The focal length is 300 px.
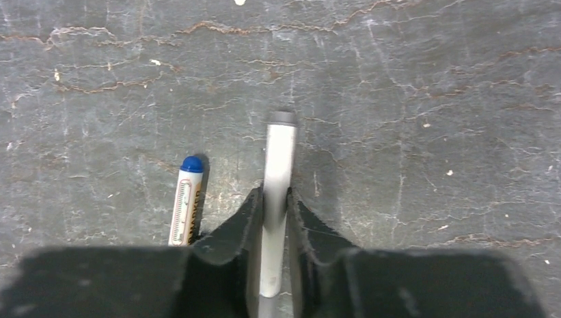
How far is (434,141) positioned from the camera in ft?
0.473

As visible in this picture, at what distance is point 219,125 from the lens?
0.510 ft

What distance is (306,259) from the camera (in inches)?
2.44

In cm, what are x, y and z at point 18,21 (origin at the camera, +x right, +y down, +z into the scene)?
(-14.7, -7.7, 16.4)

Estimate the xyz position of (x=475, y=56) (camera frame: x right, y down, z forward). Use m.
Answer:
(0.093, -0.049, 0.140)

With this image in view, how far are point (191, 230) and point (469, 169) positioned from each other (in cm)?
14.4

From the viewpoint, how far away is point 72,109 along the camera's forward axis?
164 mm

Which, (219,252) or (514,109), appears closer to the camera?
(219,252)

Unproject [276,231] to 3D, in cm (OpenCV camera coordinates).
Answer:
(-0.2, 3.5, 14.4)

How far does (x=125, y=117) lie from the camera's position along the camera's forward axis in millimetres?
161

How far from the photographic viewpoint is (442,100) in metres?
0.143

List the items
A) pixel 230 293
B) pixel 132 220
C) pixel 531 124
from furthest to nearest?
pixel 132 220
pixel 531 124
pixel 230 293

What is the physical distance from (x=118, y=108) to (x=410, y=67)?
154mm

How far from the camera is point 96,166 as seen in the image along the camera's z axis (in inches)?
6.50

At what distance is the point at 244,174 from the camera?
0.156 m

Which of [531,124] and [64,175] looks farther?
[64,175]

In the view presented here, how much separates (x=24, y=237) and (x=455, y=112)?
9.81 inches

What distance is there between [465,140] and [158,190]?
160mm

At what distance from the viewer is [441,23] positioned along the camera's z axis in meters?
0.140

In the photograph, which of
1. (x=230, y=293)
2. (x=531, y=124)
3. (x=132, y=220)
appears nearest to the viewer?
(x=230, y=293)

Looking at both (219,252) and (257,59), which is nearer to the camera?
(219,252)

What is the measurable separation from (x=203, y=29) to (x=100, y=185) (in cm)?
10.4
